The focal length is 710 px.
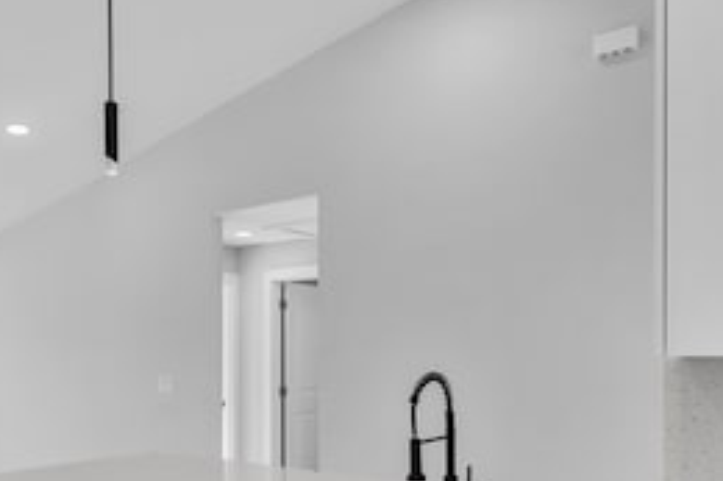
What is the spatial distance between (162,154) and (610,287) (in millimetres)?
3314

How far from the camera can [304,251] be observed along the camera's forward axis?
19.4ft

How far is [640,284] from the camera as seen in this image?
3.22 meters

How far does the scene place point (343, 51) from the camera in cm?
437

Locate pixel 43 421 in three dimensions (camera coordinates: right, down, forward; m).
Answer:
(-2.76, 1.58, 5.84)

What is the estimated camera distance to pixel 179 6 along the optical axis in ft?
12.8

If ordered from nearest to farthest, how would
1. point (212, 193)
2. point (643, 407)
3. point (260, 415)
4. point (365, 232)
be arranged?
point (643, 407) < point (365, 232) < point (212, 193) < point (260, 415)

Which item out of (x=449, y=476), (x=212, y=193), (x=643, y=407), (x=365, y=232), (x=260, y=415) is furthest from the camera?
(x=260, y=415)

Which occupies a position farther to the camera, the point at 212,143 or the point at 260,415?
the point at 260,415

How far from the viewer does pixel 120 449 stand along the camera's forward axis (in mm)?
5218

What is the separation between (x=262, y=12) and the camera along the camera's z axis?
4.06 metres

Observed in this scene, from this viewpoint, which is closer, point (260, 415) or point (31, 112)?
point (31, 112)

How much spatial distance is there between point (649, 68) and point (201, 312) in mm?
3098

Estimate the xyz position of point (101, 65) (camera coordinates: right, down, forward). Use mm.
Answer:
(-1497, -962, 4210)

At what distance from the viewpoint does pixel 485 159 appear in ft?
12.3

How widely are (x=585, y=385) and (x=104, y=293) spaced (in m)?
3.79

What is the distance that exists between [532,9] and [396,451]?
7.69 ft

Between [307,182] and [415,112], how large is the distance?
0.81m

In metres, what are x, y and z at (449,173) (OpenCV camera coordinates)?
(0.45, -0.32, 3.86)

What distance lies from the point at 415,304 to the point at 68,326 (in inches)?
132

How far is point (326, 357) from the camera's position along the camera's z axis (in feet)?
13.5

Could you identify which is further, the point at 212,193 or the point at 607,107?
the point at 212,193

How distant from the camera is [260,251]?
20.2 ft
